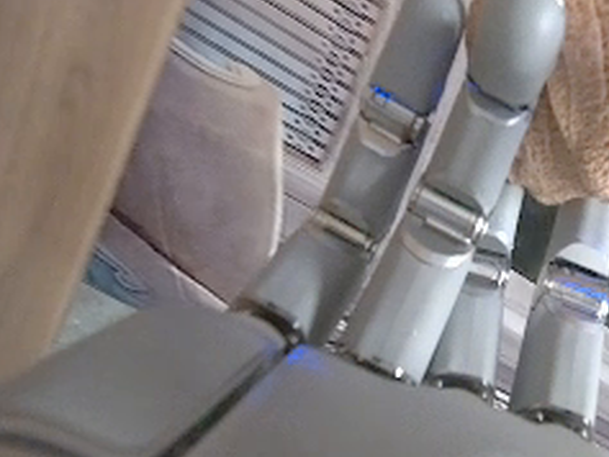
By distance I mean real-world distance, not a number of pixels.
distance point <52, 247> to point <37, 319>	0.077 metres
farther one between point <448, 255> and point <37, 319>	point <37, 319>
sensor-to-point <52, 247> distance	0.527 metres
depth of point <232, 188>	0.529 metres
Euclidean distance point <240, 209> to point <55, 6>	0.191 metres
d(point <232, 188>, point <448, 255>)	0.433 metres
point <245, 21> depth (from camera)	0.504 metres
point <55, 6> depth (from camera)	0.390 metres
